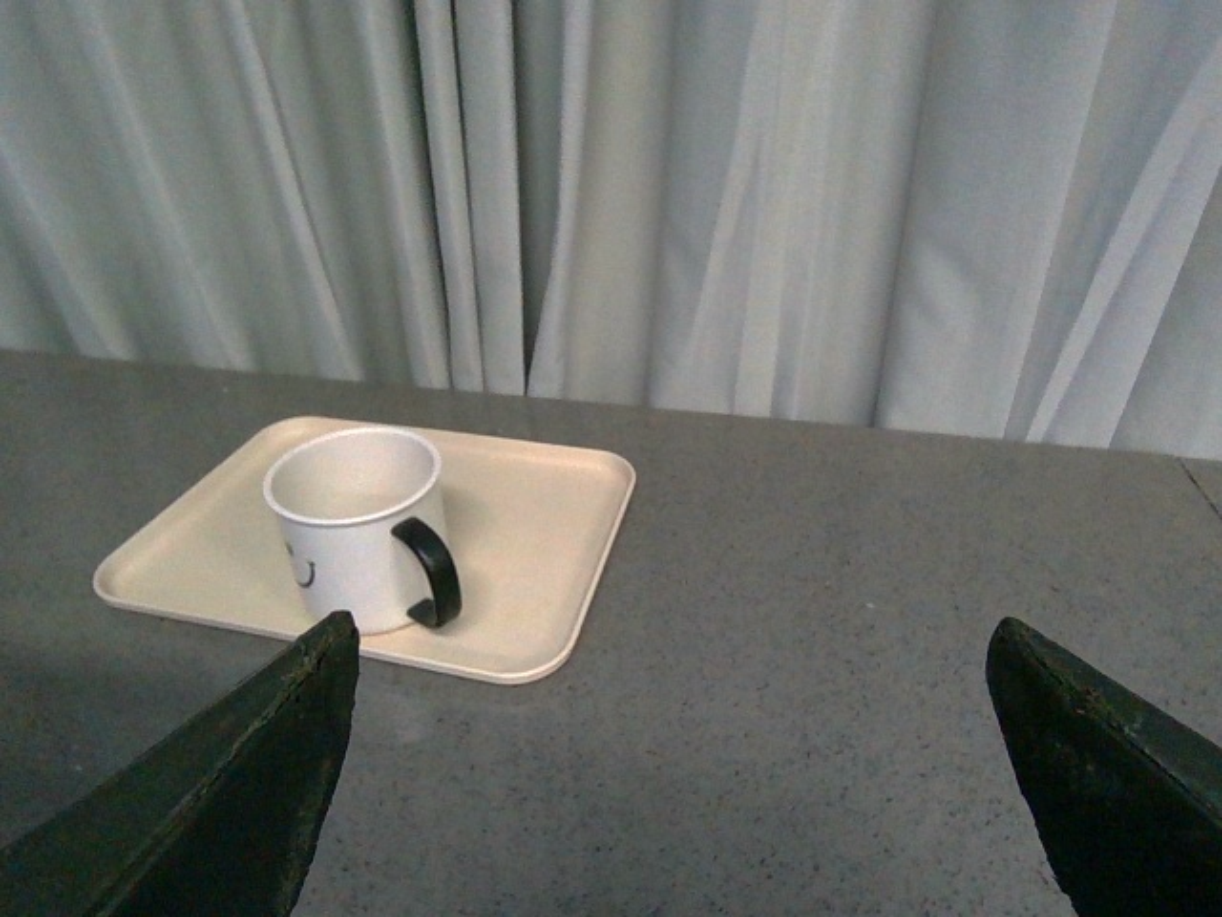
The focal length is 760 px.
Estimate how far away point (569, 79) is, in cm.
51.8
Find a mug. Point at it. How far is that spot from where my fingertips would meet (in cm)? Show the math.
Where the fingertips would meet: pixel (671, 638), depth ≈ 10.0 cm
Mug: pixel (354, 495), depth ≈ 45.8 cm
Forward = object depth - fingertip depth = 45.8 - 10.0 = 35.8 cm
Right of the fingertips ≈ -16.3 cm
Down from the fingertips ≈ -0.6 cm
Total distance = sqrt(forward^2 + right^2 + down^2) = sqrt(35.8^2 + (-16.3)^2 + (-0.6)^2) = 39.3 cm
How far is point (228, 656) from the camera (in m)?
0.42
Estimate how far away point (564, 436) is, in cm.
63.5
